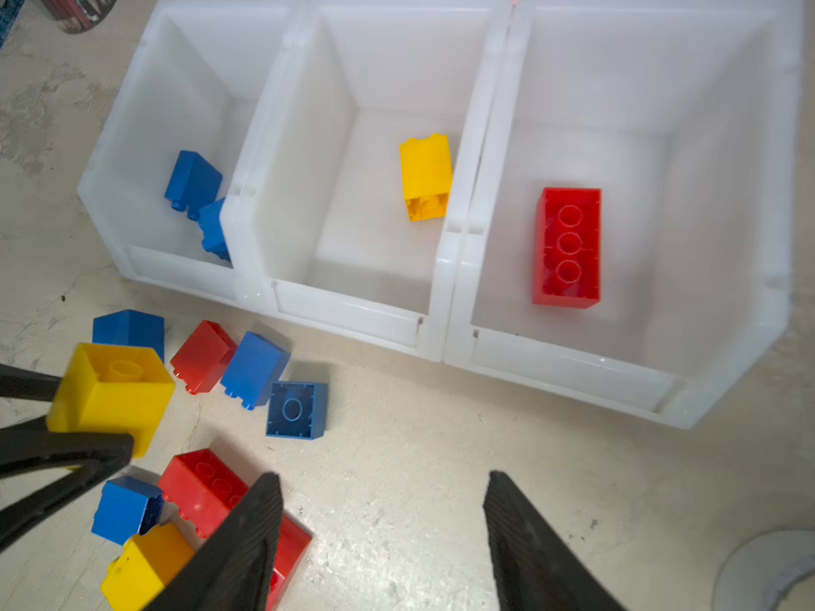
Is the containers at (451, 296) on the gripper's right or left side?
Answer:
right
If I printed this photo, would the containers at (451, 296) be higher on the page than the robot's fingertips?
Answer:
yes
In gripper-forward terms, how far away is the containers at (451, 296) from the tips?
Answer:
about 0.09 meters
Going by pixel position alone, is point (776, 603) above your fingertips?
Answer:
no
